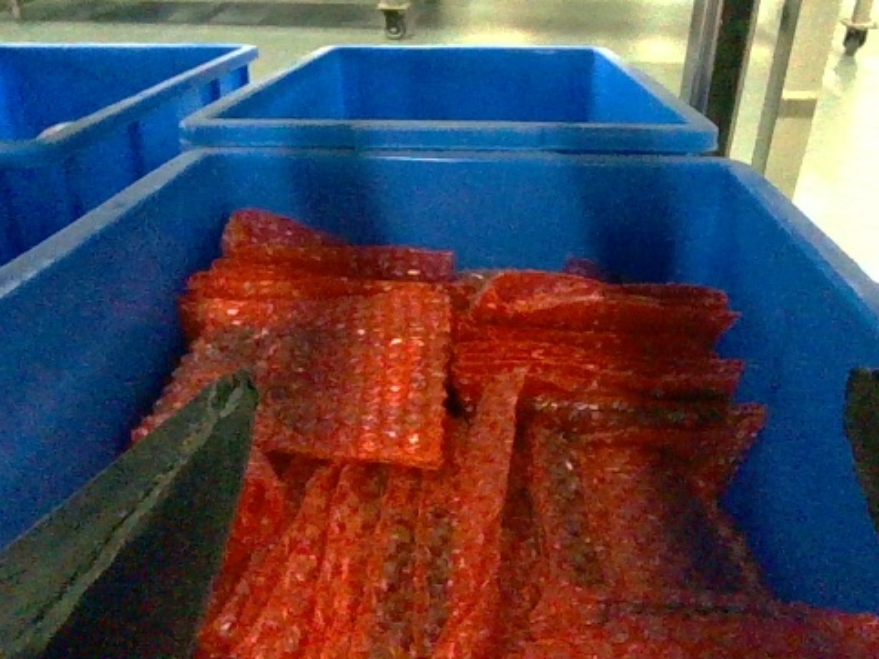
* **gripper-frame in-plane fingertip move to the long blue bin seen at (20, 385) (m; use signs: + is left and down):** [+0.186, +0.116]
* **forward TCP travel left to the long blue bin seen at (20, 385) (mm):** 131
